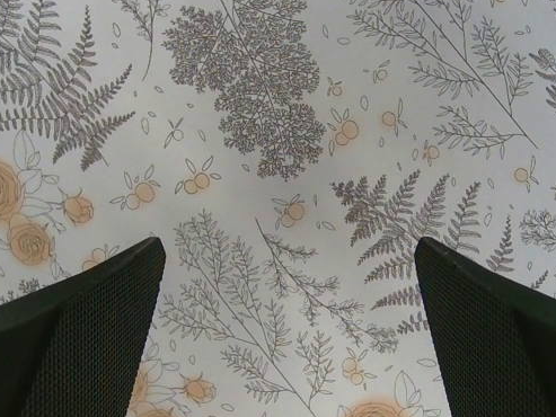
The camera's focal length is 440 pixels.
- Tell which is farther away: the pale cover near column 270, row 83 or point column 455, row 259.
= pale cover near column 270, row 83
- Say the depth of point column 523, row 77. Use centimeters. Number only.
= 25.4
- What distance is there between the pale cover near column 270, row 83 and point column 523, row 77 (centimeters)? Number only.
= 15.2
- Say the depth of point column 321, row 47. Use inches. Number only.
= 10.2
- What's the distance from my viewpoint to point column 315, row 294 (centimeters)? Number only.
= 28.1
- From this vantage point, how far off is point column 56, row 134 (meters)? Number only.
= 0.276
